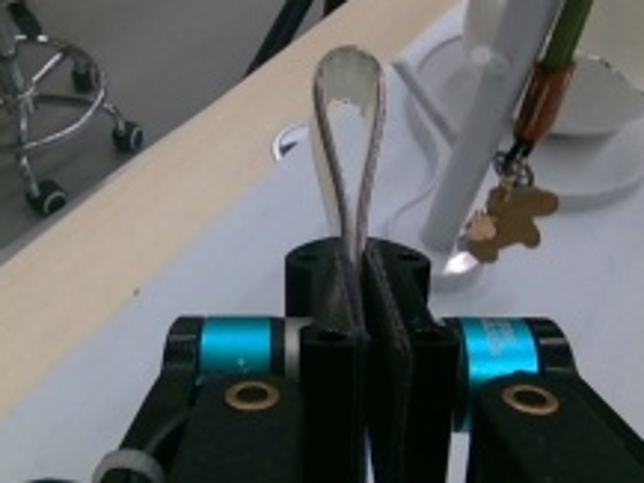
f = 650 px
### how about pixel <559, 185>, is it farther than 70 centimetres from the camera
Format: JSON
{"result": false}

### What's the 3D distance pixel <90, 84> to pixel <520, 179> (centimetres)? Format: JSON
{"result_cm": 120.9}

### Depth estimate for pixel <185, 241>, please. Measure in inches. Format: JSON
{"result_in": 15.3}

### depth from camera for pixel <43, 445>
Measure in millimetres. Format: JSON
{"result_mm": 284}

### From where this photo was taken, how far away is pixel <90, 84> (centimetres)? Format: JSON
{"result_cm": 133.2}

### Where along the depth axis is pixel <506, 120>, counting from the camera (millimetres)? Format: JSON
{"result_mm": 290}

